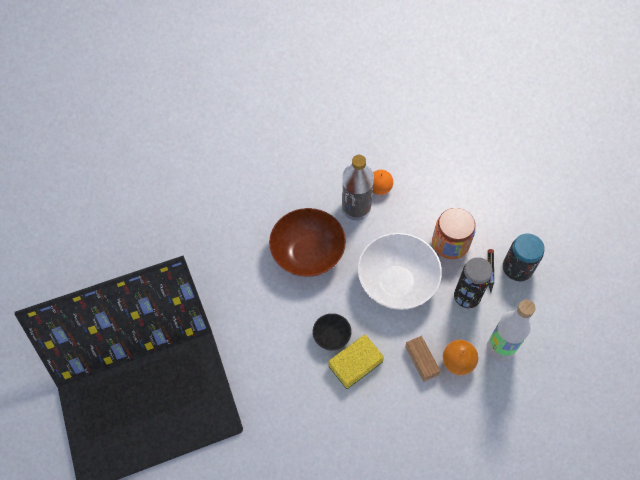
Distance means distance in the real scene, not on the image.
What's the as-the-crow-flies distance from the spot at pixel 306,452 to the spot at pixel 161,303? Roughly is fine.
0.4 metres
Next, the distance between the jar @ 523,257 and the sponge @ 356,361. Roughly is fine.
0.4 metres
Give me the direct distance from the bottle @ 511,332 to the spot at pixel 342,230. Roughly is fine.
0.4 metres
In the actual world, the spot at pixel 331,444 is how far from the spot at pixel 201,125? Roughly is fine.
0.9 metres
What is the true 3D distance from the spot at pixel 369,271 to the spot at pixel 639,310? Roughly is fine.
0.6 metres
